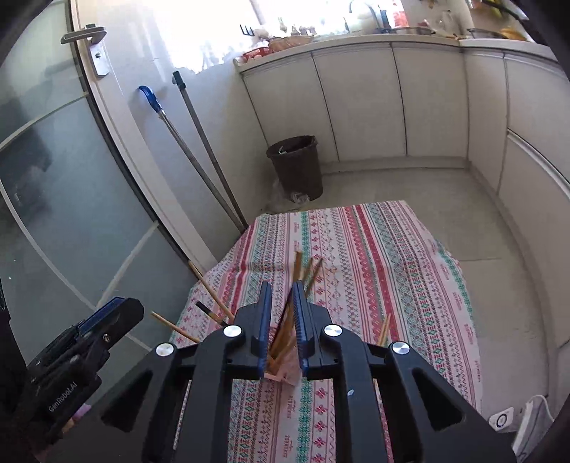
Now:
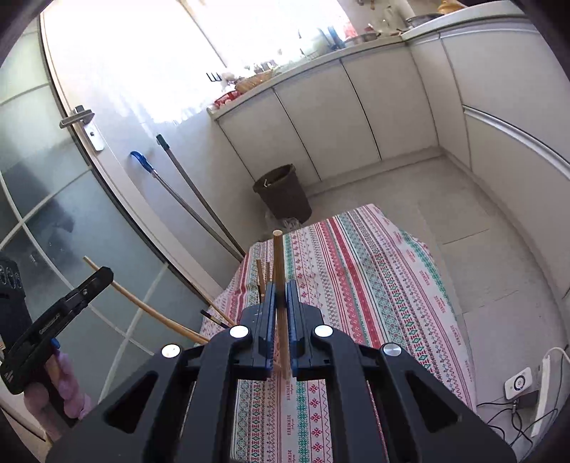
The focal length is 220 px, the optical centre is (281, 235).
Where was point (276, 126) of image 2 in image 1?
[306, 94]
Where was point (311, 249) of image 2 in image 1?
[333, 236]
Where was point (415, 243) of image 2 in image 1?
[450, 259]
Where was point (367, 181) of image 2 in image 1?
[387, 173]
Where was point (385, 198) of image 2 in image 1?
[405, 196]
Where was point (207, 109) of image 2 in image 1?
[234, 60]
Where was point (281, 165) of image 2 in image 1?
[301, 134]
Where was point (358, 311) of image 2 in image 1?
[383, 325]
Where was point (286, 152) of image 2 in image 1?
[310, 123]
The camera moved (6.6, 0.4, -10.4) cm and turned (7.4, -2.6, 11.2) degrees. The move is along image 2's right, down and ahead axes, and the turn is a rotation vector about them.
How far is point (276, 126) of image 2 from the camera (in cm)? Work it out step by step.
Same point in image 1: (306, 94)
Lens distortion: too large to triangulate
Estimated depth ≈ 114.6 cm
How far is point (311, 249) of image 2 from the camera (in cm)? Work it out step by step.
Same point in image 1: (333, 236)
Lens distortion: small
Corrected for the turn = (333, 236) rotated by (-7.4, 2.6, -11.2) degrees = (346, 253)
Shift in x = 346 − 311 = 35 px
Pixels from centre = 346 − 281 = 65 px
Depth = (focal length × move right − pixels from centre × move ahead) ÷ shift = (220 × 6.6 − 65 × (-10.4)) ÷ 35 = (1452 − (-676)) ÷ 35 = 2128 ÷ 35 = 60.8 cm
